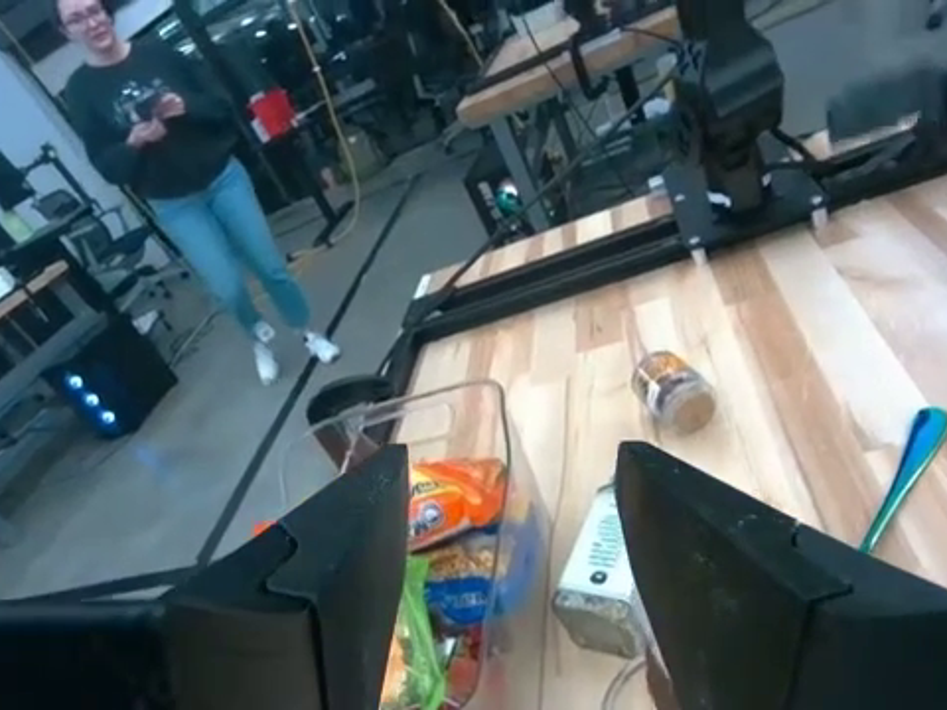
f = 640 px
the teal-handled spoon distance (gripper tips) (centimeters): 36
